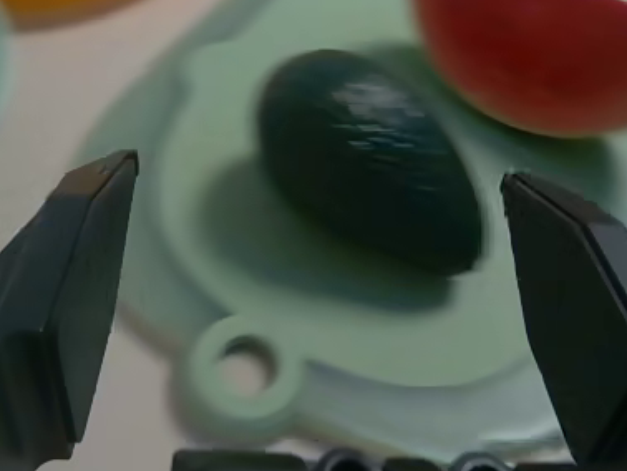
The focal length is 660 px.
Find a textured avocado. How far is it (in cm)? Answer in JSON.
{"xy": [355, 151], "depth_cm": 19.1}
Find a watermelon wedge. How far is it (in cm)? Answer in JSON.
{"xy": [554, 57], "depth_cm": 23.3}
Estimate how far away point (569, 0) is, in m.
0.225
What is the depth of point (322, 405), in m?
0.191
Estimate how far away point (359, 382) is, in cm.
19.5
